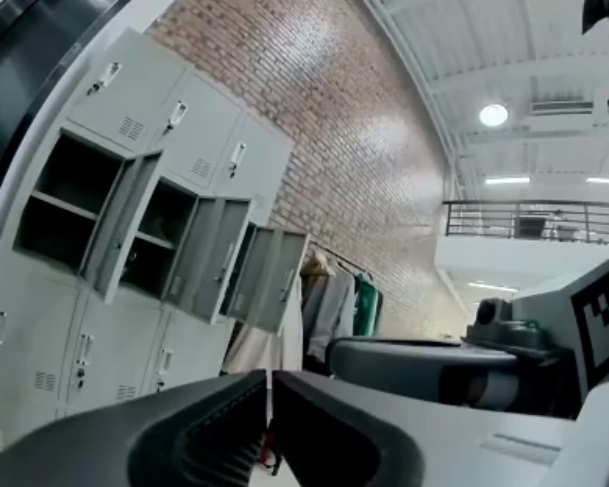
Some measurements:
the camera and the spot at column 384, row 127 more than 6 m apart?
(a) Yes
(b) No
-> b
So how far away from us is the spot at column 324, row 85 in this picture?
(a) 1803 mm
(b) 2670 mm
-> a
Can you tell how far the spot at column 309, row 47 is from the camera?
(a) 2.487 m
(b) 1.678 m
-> b
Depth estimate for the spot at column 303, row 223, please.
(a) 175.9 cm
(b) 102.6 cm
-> a
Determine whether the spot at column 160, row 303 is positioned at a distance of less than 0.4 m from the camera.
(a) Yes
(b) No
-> b
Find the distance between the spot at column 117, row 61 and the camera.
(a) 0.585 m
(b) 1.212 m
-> a
